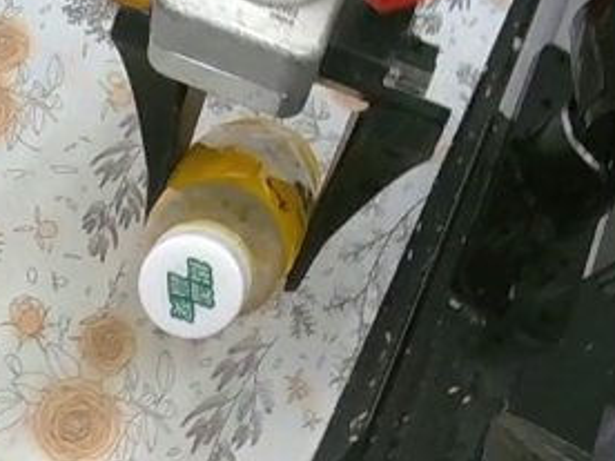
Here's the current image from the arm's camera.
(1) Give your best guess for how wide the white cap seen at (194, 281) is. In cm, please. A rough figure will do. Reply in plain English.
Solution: The white cap seen at (194, 281) measures 3 cm across.
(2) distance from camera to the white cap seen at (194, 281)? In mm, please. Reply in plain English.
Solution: From where the picture was taken, the white cap seen at (194, 281) is about 238 mm away.
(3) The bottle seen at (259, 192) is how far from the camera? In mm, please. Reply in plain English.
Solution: Along the camera's viewing axis, the bottle seen at (259, 192) is 291 mm out.
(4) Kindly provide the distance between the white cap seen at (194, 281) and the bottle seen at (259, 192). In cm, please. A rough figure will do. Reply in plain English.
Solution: The vector from the white cap seen at (194, 281) to the bottle seen at (259, 192) has a length of 7 cm.
